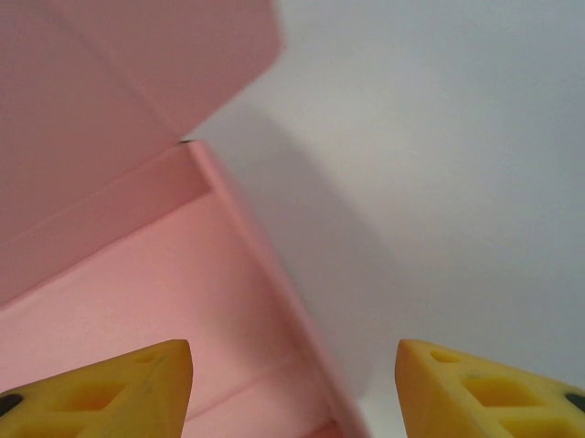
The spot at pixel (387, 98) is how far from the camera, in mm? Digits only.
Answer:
136
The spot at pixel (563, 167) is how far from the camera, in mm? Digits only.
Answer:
130
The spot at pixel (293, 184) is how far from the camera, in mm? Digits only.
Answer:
135
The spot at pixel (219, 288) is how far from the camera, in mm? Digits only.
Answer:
134
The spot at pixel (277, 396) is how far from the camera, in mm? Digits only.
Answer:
130
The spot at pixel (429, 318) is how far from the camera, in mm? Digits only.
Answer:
128
